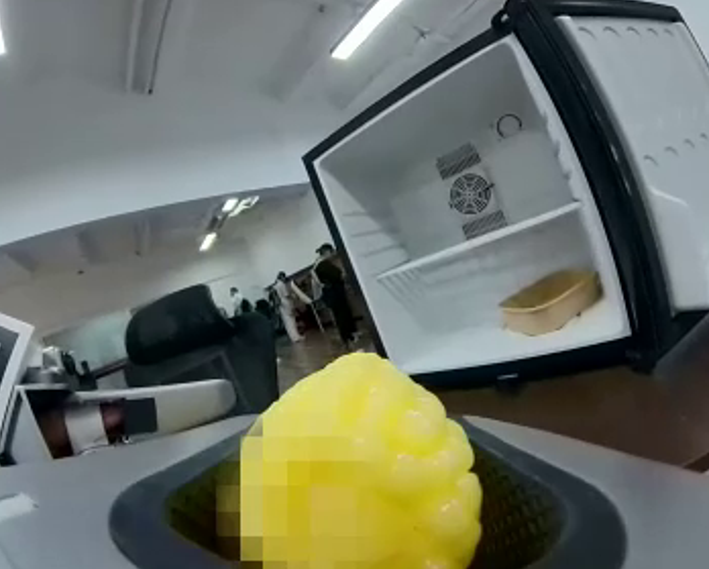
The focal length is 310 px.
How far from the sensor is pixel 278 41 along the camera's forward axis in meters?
2.57

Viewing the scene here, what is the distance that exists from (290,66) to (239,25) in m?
0.87

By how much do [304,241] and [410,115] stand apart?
4.49 metres

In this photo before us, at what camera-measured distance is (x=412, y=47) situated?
300.6 cm

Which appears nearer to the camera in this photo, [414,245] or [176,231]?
[414,245]

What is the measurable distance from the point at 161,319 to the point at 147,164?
242.1 centimetres

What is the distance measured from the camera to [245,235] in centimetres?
503.3

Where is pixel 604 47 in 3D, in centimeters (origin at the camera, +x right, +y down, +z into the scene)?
(31.3, -29.1, 25.2)

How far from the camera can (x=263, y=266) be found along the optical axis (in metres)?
5.06

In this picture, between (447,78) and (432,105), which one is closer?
(447,78)

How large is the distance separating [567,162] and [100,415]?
0.50 metres

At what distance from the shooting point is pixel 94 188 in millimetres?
2128

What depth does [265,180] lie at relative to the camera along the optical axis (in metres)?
3.12

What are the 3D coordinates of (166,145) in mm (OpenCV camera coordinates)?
(-1830, -1301, 2534)

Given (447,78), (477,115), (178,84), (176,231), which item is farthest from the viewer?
(176,231)

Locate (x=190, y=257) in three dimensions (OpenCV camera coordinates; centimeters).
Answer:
(-282.6, -42.3, 495.4)

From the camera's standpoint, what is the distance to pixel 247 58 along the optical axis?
2.64 meters

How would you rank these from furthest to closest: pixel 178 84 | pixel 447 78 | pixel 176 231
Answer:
pixel 176 231, pixel 178 84, pixel 447 78

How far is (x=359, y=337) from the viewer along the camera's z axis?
393.0cm

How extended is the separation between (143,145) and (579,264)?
3.32 m

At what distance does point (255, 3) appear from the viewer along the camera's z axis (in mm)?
2001

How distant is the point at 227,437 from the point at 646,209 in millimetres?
416

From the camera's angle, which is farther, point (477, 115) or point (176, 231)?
point (176, 231)
